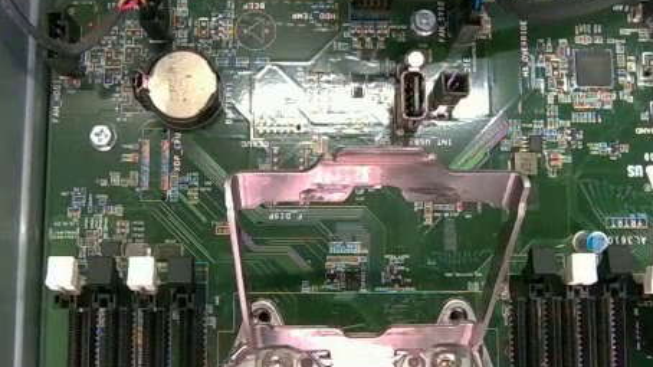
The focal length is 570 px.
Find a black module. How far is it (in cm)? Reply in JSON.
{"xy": [594, 71], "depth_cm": 17.2}
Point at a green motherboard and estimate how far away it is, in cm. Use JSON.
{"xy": [639, 121], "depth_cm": 17.1}
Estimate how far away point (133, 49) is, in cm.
16.8
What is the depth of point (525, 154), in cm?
16.7
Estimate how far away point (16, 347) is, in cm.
15.2
